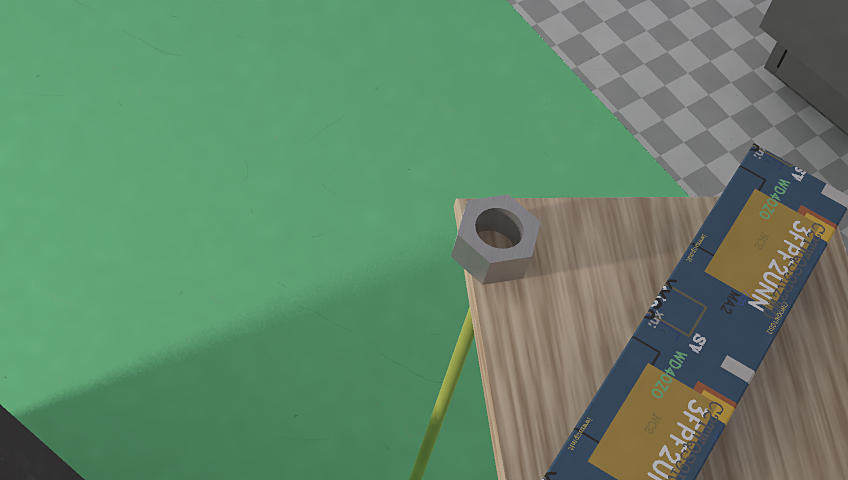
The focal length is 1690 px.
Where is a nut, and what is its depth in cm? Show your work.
Pixel: (502, 222)
Edges: (483, 284), (508, 195)
Apparent size = sqrt((508 - 483)^2 + (284 - 195)^2) = 92 px
True size ≈ 4.0 cm
Distance = focal length * true size / apparent size = 1690 * 4.0 / 92 = 73.5 cm
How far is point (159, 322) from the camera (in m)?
1.00
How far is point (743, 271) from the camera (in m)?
0.68
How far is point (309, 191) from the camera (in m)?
1.07
